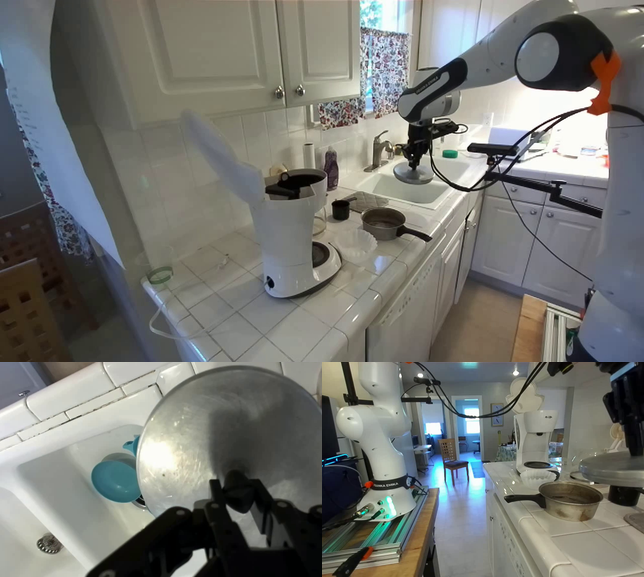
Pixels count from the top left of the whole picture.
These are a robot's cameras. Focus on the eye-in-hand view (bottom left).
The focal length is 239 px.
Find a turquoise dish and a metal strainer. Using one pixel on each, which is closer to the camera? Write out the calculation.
Turquoise dish: pixel (115, 481), depth ≈ 66.5 cm
Metal strainer: pixel (49, 544), depth ≈ 83.3 cm
Depths: 66.5 < 83.3
Closer: turquoise dish
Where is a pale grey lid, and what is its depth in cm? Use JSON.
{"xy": [234, 435], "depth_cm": 16.7}
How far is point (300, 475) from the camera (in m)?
0.18
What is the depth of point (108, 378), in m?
0.35
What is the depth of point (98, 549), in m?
0.66
